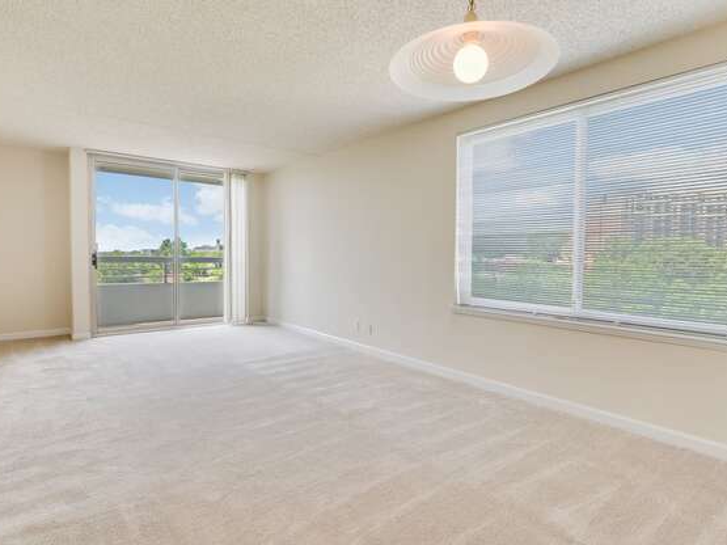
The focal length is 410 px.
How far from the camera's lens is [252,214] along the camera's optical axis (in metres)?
7.02

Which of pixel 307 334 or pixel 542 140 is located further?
pixel 307 334

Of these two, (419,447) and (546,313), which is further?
(546,313)

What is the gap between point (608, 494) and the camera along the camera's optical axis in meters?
1.95

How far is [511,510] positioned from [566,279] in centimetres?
181

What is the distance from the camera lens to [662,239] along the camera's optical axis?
2535 mm

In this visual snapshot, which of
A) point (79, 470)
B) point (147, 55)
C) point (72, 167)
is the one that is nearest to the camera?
point (79, 470)

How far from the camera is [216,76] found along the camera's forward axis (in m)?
3.18

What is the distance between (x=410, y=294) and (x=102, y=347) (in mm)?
3807

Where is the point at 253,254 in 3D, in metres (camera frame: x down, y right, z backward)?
(-0.30, -1.83, -7.03)

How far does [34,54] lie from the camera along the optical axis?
2911 mm

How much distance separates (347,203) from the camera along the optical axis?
5149 mm

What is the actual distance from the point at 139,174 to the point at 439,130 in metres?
4.56

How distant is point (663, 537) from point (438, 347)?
2433 mm

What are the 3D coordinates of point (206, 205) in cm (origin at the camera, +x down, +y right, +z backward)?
(-108, -251, -679)

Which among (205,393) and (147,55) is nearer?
(147,55)

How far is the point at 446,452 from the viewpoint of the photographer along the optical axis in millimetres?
2418

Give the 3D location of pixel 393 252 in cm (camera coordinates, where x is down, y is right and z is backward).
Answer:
(-22, 33, -447)

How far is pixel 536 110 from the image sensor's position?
3.15 m

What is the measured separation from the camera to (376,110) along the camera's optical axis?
3847 mm

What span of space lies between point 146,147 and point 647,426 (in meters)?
5.98

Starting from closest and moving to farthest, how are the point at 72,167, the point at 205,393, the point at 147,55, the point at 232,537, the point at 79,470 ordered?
1. the point at 232,537
2. the point at 79,470
3. the point at 147,55
4. the point at 205,393
5. the point at 72,167

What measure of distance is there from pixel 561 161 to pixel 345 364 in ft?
9.17
